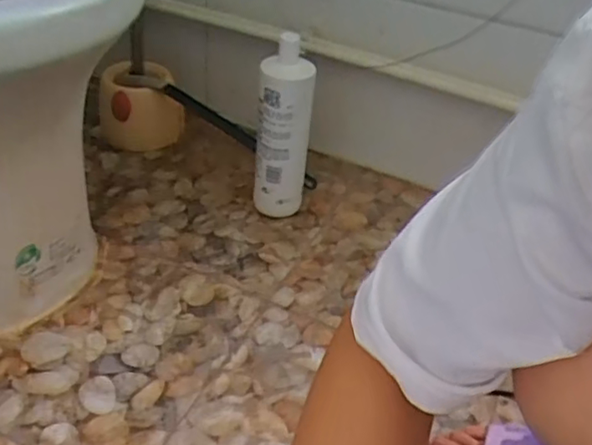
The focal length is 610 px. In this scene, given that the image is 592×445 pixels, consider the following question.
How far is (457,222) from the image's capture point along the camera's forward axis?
11.15 inches

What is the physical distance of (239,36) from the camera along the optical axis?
3.066 feet

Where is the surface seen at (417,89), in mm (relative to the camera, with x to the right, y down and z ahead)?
(203, -221, 1020)

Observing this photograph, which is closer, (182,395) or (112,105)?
(182,395)

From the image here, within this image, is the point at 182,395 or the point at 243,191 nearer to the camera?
the point at 182,395

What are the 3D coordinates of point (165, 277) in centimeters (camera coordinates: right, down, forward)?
(-17.7, 7.5, 83.4)

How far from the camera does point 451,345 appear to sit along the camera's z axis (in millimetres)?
278

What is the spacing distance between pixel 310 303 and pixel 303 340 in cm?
6.5

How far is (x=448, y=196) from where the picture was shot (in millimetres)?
305

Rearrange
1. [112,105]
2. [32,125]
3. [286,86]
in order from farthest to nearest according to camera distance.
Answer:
[112,105] → [286,86] → [32,125]

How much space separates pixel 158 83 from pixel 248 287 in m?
0.403

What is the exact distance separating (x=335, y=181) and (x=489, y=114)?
35.0cm

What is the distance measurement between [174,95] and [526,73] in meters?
0.654

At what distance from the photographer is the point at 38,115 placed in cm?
59.1

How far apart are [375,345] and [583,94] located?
0.155 m

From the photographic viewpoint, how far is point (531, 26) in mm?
1104

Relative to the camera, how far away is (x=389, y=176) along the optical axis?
3.636 feet

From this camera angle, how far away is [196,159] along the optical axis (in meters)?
1.112

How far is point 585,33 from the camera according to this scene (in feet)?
0.734

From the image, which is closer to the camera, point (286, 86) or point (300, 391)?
point (300, 391)

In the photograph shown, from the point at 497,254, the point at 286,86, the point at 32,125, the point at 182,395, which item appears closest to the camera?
the point at 497,254

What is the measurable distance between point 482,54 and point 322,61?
1.235ft

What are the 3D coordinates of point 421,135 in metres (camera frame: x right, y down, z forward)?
(0.227, -0.157, 1.111)
